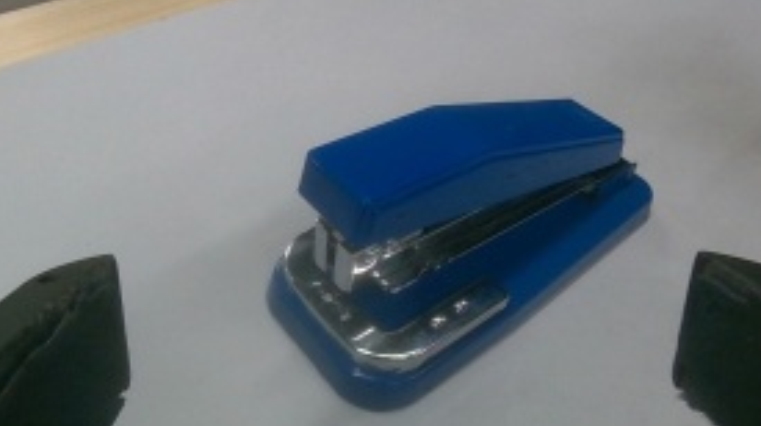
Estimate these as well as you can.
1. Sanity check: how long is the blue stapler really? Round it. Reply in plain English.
0.11 meters.
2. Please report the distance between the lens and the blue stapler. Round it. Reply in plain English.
Close to 0.15 meters.
